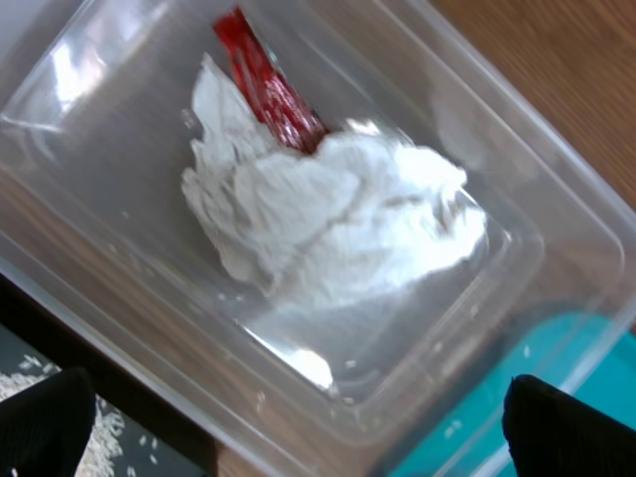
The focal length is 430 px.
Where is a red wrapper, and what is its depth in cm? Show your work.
Position in the image: (282, 111)
Opposite edges: (247, 99), (281, 74)
Apparent size = √((281 − 247)² + (99 − 74)²) = 42 px
Real size ≈ 2.3 cm
Distance from the camera = focal length × real size / apparent size = 430 × 2.3 / 42 = 23.5 cm
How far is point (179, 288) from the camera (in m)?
0.276
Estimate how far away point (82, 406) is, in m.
0.092
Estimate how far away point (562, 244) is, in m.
0.284
